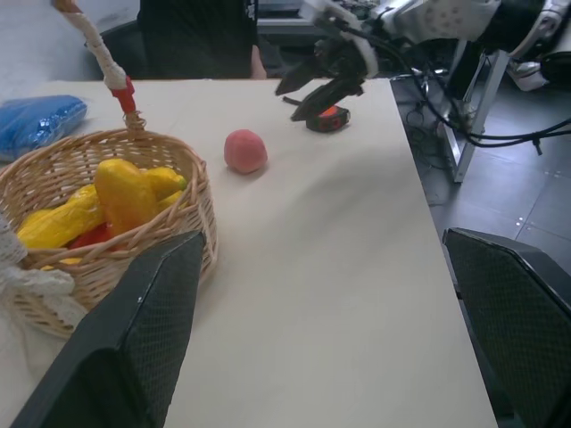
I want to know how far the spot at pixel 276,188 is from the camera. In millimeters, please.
450 mm
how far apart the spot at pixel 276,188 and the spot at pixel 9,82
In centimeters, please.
63.8 cm
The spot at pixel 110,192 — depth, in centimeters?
28.9 cm
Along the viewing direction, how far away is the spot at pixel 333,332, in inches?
11.5 in
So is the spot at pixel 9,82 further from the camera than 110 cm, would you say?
No
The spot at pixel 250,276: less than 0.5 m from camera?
Yes
